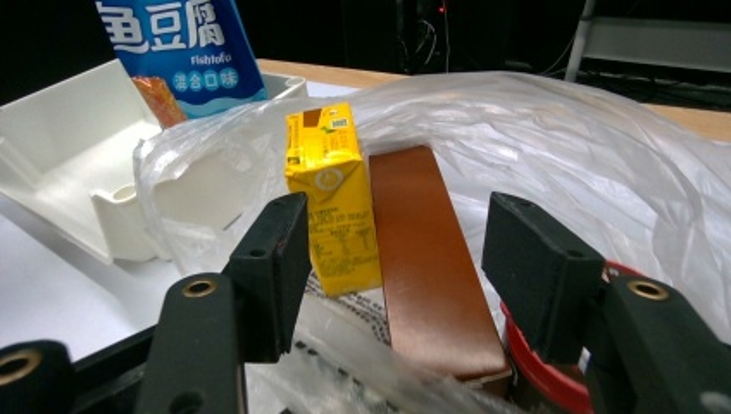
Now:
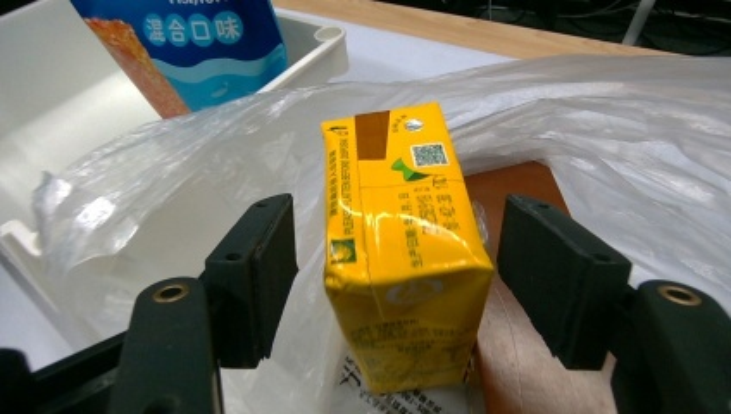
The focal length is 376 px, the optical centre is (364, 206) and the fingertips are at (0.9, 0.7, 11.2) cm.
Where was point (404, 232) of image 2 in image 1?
[322, 150]
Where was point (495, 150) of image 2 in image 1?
[393, 137]
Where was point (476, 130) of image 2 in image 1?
[379, 124]
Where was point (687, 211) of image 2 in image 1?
[513, 167]
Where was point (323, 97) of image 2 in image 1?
[287, 105]
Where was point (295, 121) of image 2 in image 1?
[271, 122]
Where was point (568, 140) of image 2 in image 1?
[435, 129]
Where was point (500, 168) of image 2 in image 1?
[402, 149]
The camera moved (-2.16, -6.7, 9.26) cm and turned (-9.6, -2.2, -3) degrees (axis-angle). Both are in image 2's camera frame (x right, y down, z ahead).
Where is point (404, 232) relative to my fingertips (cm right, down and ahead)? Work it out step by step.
In image 1: (322, 150)
Lens distortion: small
Corrected for the turn = (322, 150) rotated by (9.6, 2.2, 3) degrees = (340, 82)
Shift in y = 82 - 232 = -150 px
Pixels from centre = 82 - 206 = -124 px
Depth = (focal length * move down - pixels from centre * move ahead) / shift = (376 * (-6.7) - (-124) * 9.26) / (-150) = (-2519.2 - (-1148.24)) / (-150) = -1370.96 / (-150) = 9.1 cm
Right of the camera = (x - centre x) * depth / focal length = (404 - 364) * 9.1 / 376 = 1.0 cm
Down from the camera = (y - centre y) * depth / focal length = (232 - 206) * 9.1 / 376 = 0.6 cm
Offset = (right, down, depth) - fingertips = (1.0, 0.6, 9.1) - (0.9, 0.7, 11.2) = (0.1, -0.1, -2.1) cm
Would closing now pinch that exact spot? yes
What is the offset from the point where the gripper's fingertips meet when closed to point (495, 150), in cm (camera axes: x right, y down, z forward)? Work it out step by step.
In image 1: (393, 137)
Lens distortion: small
Corrected for the turn = (393, 137) rotated by (9.6, 2.2, 3) degrees = (415, 71)
Shift in x = 415 - 495 = -80 px
Pixels from centre = 415 - 364 = 51 px
Depth = (focal length * move right - pixels from centre * move ahead) / shift = (376 * (-2.16) - 51 * 9.26) / (-80) = (-812.16 - 472.26) / (-80) = -1284.42 / (-80) = 16.1 cm
Right of the camera = (x - centre x) * depth / focal length = (495 - 364) * 16.1 / 376 = 5.6 cm
Down from the camera = (y - centre y) * depth / focal length = (150 - 206) * 16.1 / 376 = -2.4 cm
Offset = (right, down, depth) - fingertips = (5.6, -2.4, 16.1) - (0.9, 0.7, 11.2) = (4.7, -3.1, 4.9) cm
Would closing now pinch that exact spot? no
